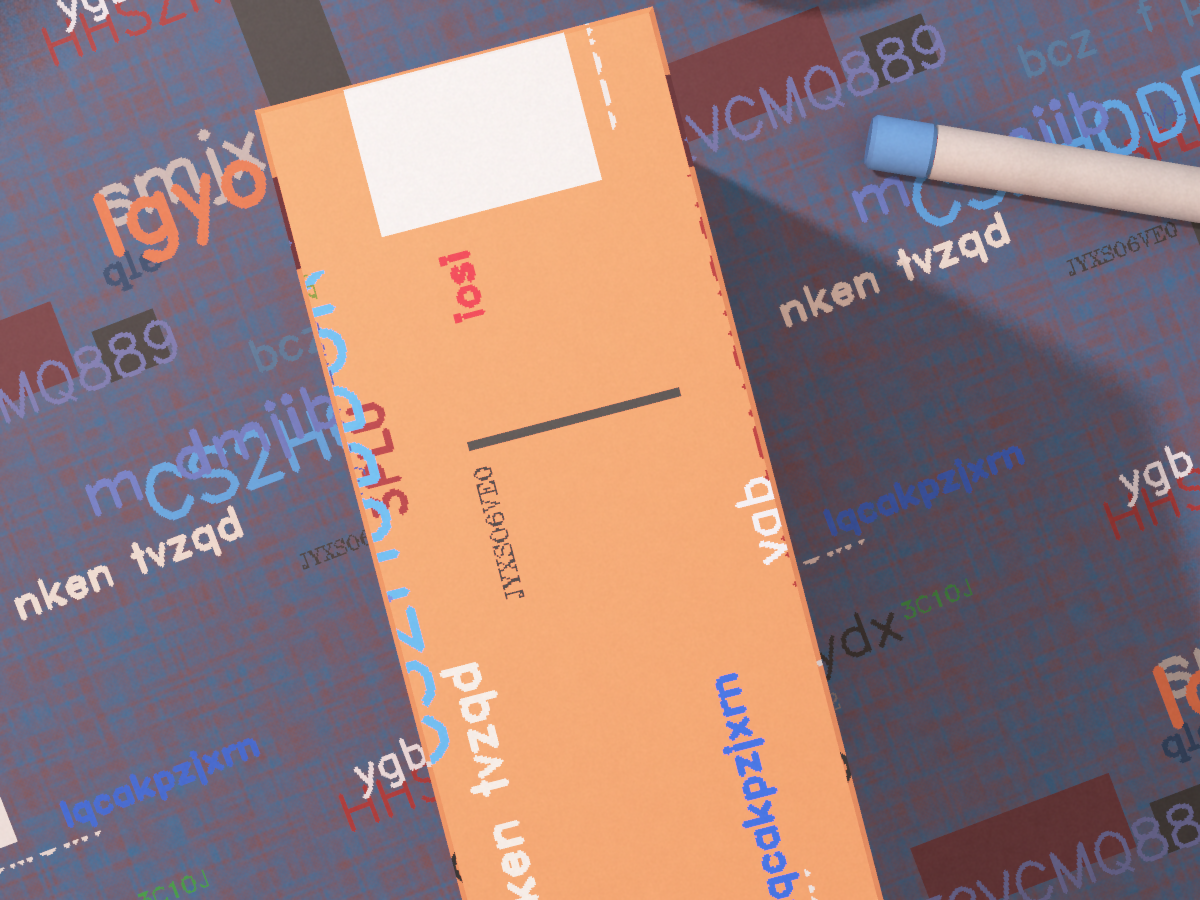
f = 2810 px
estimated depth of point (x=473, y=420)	401 mm
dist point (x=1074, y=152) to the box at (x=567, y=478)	243 mm
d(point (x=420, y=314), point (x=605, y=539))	42 mm
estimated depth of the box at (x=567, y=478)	401 mm
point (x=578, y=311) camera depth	400 mm
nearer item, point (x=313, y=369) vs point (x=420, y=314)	point (x=420, y=314)
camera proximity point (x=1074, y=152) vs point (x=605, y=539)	point (x=605, y=539)
